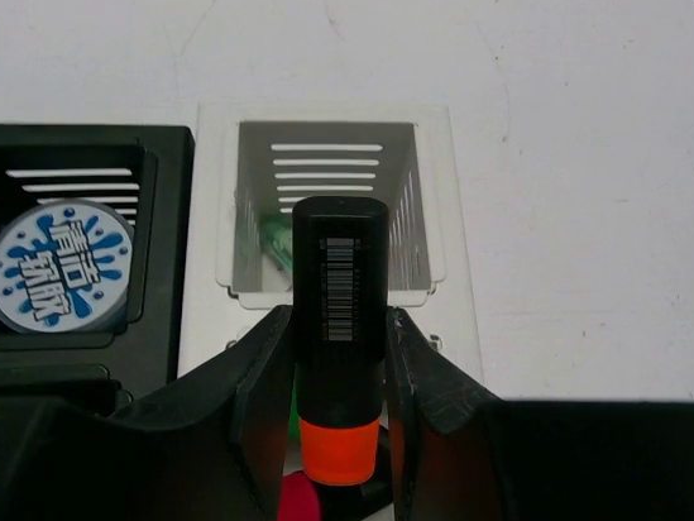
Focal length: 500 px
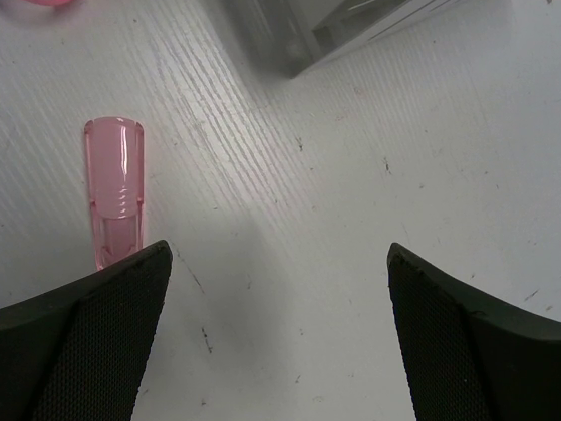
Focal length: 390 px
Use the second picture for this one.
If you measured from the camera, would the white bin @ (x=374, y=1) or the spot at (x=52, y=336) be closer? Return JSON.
{"answer": "spot at (x=52, y=336)"}
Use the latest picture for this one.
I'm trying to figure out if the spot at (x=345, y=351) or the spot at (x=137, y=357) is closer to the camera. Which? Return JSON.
{"answer": "spot at (x=137, y=357)"}
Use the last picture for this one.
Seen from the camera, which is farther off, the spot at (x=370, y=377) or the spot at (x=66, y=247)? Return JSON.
{"answer": "spot at (x=370, y=377)"}
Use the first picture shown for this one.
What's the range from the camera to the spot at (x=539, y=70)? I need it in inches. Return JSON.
{"answer_in": 15.6}
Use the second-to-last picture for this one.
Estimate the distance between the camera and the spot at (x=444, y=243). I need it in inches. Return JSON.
{"answer_in": 7.6}
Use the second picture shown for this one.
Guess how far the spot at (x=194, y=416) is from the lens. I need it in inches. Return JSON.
{"answer_in": 9.0}
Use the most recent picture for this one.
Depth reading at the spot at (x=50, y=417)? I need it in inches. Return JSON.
{"answer_in": 3.1}
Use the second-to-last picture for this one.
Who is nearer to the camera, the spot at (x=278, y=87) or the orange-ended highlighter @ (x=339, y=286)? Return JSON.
{"answer": "orange-ended highlighter @ (x=339, y=286)"}
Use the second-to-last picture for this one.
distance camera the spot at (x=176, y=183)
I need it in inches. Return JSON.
{"answer_in": 7.6}
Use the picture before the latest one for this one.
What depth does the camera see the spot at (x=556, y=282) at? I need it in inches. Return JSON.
{"answer_in": 13.0}
